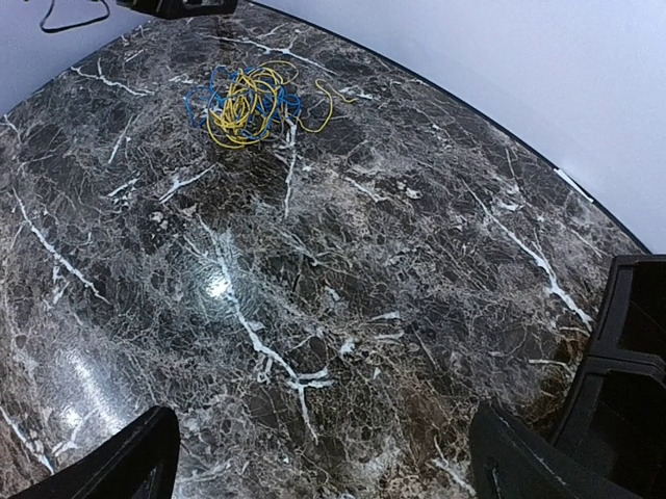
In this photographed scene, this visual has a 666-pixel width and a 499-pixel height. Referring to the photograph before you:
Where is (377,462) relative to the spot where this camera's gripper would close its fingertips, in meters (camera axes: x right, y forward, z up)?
(0.039, 0.136, -0.104)

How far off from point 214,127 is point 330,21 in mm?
309

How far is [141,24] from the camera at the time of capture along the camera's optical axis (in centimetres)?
56.3

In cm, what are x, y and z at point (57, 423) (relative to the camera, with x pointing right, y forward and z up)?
(-23.7, 23.1, -15.5)

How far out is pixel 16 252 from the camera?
1.029 feet

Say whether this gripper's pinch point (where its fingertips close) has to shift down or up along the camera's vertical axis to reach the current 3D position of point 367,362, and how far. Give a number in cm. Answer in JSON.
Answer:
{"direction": "down", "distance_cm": 3.5}

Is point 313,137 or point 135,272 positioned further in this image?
point 313,137

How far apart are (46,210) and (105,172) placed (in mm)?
92

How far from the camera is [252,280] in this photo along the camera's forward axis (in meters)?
0.300

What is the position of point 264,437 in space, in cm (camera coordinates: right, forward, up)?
(-4.3, 23.9, -13.9)

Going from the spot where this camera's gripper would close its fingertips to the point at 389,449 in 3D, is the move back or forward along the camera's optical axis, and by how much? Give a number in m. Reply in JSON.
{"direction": "forward", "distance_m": 0.140}

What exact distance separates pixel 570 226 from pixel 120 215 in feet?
1.591

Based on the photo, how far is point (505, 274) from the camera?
0.984 feet

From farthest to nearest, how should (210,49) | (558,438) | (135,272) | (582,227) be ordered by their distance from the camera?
(210,49) → (582,227) → (135,272) → (558,438)

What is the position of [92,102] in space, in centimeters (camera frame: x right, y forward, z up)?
(-35.6, 43.8, 22.8)

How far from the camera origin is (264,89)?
422 mm

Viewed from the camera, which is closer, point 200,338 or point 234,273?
point 200,338

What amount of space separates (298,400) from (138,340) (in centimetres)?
14.5

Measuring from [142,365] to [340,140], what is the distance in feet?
0.978

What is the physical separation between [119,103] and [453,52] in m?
0.472

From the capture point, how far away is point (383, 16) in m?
0.441

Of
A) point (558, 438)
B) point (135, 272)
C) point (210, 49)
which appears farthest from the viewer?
point (210, 49)

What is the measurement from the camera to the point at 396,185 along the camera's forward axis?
0.347m

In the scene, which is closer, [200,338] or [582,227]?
[200,338]

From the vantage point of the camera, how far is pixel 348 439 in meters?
0.238

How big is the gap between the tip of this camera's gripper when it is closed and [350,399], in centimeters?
17.1

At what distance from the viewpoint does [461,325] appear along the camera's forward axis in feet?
0.913
